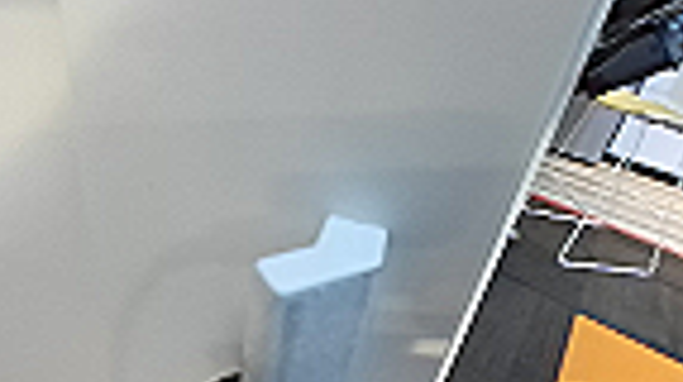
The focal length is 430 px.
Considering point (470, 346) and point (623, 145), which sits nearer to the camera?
point (470, 346)

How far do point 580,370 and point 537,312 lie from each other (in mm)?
279

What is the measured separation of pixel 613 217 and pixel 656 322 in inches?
36.82

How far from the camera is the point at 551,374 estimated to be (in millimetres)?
1512

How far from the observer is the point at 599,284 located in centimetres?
206.2

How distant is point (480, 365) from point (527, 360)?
0.669 feet

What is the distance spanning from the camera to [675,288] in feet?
7.106

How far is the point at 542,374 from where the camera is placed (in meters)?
1.504

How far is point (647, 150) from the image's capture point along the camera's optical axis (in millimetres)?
3385

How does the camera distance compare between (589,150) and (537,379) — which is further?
(589,150)

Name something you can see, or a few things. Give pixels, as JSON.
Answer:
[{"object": "small white door handle", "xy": [317, 303]}]

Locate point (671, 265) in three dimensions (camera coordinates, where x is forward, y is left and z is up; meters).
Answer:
(2.354, -1.794, -0.406)

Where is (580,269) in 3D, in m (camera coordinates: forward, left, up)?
(2.139, -1.186, -0.394)

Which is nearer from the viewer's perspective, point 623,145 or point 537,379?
point 537,379

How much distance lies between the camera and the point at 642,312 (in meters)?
1.933

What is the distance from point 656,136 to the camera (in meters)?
3.334

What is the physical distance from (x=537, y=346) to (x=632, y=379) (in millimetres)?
352

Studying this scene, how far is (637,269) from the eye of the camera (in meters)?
2.243
